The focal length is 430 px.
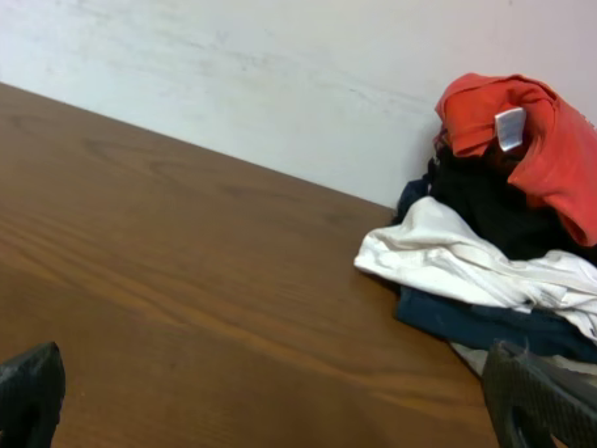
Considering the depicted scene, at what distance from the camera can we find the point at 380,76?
1.813 ft

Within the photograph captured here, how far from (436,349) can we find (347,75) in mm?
355

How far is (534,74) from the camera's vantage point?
20.68 inches

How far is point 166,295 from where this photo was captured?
352mm

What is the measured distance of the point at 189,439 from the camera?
25.5cm

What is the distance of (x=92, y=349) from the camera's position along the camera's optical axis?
287 millimetres

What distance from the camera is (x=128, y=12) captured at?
1.846 feet

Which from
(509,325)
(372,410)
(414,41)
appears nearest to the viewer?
(372,410)

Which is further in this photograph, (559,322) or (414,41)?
(414,41)

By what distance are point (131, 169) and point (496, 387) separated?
505 millimetres

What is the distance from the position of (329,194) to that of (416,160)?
129mm

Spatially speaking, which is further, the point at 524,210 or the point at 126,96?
the point at 126,96

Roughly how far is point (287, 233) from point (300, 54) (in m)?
0.242

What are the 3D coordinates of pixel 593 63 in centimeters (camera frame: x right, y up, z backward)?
(34.3, 18.7, -51.2)

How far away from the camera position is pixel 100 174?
19.22 inches

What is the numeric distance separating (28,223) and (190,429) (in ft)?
0.832

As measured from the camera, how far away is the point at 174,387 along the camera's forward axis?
0.925 ft

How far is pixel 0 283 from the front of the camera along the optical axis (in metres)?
0.310

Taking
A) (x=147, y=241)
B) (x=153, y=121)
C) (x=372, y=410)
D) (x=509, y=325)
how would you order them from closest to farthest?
(x=372, y=410) < (x=509, y=325) < (x=147, y=241) < (x=153, y=121)

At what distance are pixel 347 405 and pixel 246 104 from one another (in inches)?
16.90

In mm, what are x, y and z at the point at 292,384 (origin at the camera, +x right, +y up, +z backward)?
(-5, -118, -313)

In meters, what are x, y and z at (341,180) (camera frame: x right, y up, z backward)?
(0.061, 0.064, -0.628)

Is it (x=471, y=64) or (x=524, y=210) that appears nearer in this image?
(x=524, y=210)
